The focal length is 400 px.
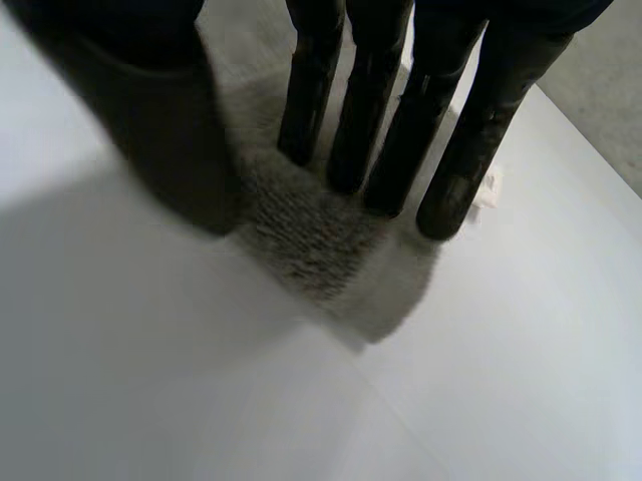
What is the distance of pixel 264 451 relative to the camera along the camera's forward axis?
116 millimetres

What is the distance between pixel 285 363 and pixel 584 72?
567 millimetres

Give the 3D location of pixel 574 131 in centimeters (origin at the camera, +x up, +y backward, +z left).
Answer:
(13.5, -50.2, -32.9)

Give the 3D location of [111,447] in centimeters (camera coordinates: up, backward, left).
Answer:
(-5.3, -9.9, 5.2)

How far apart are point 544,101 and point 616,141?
0.371 feet

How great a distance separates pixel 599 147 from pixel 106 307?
617 millimetres

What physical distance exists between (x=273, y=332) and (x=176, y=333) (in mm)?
32

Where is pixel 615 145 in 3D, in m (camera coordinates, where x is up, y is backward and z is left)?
(0.121, -0.515, -0.392)

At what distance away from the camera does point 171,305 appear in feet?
0.40

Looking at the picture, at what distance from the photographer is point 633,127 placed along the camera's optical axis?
0.50 meters

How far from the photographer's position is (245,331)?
13.0 cm

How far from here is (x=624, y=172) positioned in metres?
0.52

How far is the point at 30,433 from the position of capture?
0.307 feet

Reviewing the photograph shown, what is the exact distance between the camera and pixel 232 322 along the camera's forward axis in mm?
129

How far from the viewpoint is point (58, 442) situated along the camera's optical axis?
3.73 inches

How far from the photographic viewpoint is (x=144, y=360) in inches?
4.43
